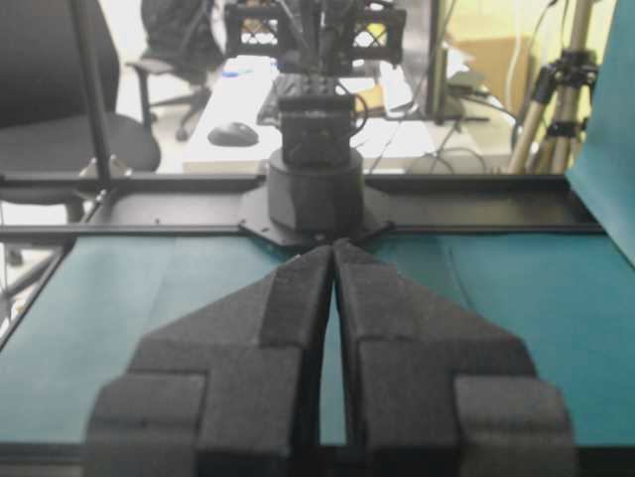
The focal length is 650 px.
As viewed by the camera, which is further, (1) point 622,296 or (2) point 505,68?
(2) point 505,68

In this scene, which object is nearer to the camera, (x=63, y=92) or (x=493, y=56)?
(x=63, y=92)

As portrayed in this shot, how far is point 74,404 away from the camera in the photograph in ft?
1.486

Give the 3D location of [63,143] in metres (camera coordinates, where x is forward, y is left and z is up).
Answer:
(1.432, 0.554, 0.231)

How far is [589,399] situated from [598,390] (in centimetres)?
1.5

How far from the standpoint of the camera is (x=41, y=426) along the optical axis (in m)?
0.435

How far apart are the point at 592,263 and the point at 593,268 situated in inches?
0.42

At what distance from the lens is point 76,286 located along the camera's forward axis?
22.81 inches

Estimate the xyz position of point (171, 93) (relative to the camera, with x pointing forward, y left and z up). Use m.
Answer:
(2.966, 0.655, 0.707)

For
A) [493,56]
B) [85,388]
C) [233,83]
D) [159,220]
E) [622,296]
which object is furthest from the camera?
[493,56]

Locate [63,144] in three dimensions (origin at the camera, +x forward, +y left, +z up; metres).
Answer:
(1.426, 0.554, 0.228)

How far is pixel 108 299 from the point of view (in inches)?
22.14

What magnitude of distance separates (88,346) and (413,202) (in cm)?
39.8

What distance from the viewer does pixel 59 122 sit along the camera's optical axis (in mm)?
1544

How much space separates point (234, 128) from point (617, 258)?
2.783 feet

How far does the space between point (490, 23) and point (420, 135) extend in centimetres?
130.5

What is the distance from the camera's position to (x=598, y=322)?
543 mm

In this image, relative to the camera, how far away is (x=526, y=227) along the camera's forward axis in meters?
0.682

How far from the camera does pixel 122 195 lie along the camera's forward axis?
75.9 centimetres

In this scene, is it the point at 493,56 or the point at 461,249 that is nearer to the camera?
the point at 461,249

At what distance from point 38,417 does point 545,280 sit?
44.2cm

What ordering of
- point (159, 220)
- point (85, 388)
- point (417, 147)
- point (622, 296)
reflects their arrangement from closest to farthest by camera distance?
point (85, 388) → point (622, 296) → point (159, 220) → point (417, 147)

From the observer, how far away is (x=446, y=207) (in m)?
0.737
